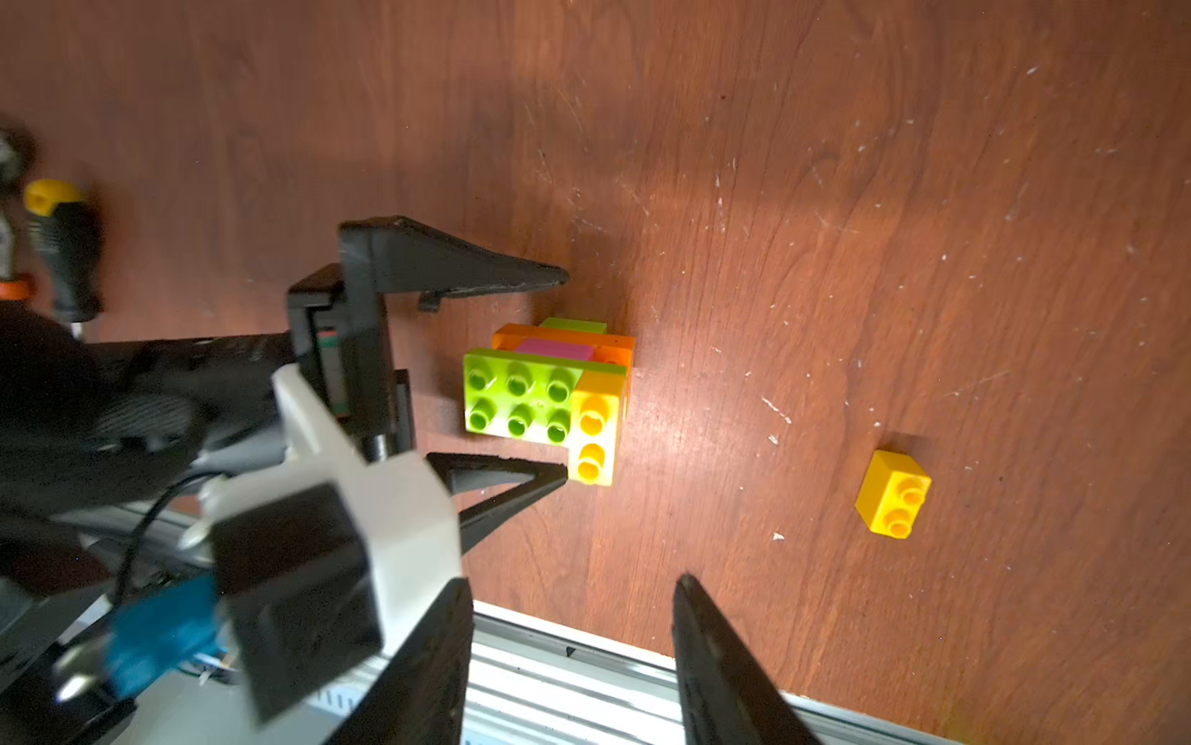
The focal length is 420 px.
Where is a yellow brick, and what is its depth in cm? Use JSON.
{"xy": [895, 485], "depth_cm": 19.0}
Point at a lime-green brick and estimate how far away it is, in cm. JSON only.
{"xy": [515, 386], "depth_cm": 16.7}
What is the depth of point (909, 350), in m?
0.189
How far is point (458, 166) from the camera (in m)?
0.210
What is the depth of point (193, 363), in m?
0.159
